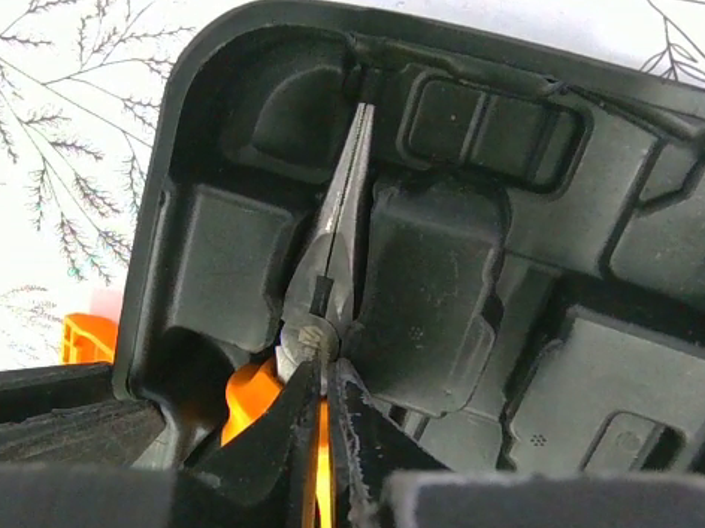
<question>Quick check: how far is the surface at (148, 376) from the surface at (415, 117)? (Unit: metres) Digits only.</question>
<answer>0.094</answer>
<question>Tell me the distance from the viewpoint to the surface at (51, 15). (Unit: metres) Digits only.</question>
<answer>0.155</answer>
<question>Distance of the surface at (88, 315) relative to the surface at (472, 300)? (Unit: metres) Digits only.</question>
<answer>0.126</answer>
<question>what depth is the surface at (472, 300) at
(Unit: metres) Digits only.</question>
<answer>0.128</answer>
